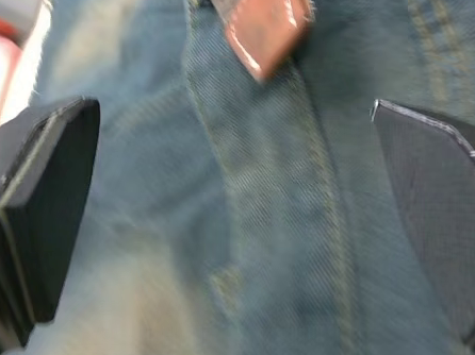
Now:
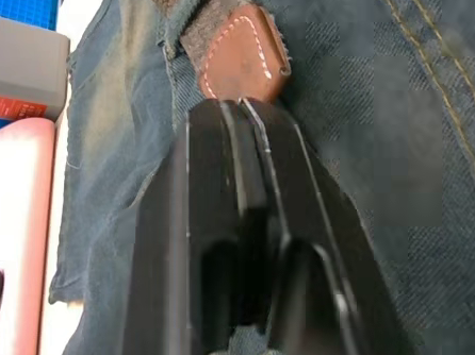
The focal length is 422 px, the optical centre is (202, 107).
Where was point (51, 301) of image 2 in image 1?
out of view
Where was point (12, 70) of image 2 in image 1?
out of view
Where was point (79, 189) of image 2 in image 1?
hidden
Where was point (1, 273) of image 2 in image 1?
out of view
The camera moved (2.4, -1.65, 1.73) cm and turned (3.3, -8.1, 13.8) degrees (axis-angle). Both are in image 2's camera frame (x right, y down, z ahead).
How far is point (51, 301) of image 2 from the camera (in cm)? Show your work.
Same point in image 1: out of view, so can't triangulate
Estimated depth ≈ 32.4 cm
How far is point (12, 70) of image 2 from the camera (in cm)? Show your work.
Same point in image 1: out of view, so can't triangulate
Estimated depth ≈ 48.4 cm
